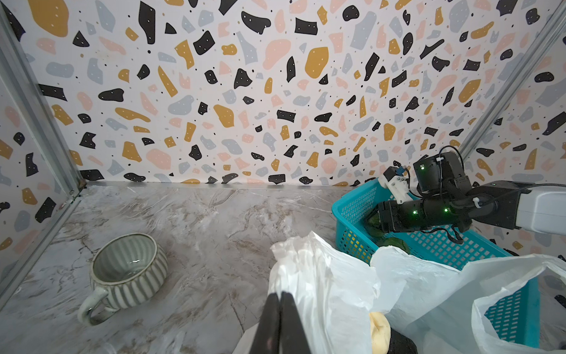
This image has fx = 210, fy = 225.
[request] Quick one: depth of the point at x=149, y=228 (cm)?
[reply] The estimated depth of the point at x=149, y=228 from the camera is 45.4 cm.
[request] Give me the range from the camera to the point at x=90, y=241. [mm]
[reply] The distance between the lens and the point at x=90, y=241 is 407 mm.
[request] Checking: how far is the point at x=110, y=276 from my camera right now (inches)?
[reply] The range from the camera to the point at x=110, y=276 is 12.9 in.
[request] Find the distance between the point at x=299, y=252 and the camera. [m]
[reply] The point at x=299, y=252 appears at a camera distance of 0.116 m.
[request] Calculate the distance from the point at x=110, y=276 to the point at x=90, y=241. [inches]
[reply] Going straight from the point at x=110, y=276 to the point at x=90, y=241 covers 5.3 in.
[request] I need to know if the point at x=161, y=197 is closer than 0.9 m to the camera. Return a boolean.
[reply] true
